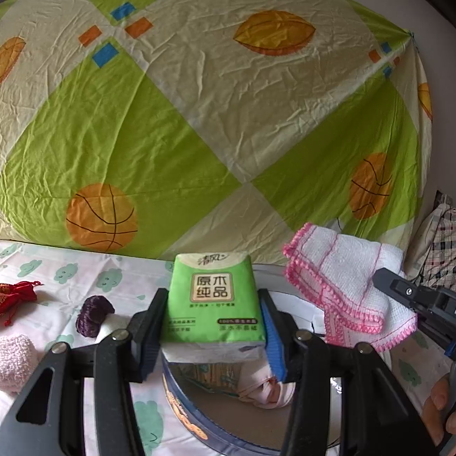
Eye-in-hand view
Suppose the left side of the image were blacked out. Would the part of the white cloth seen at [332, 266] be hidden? no
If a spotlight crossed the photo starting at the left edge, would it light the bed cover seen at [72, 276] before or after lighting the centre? before
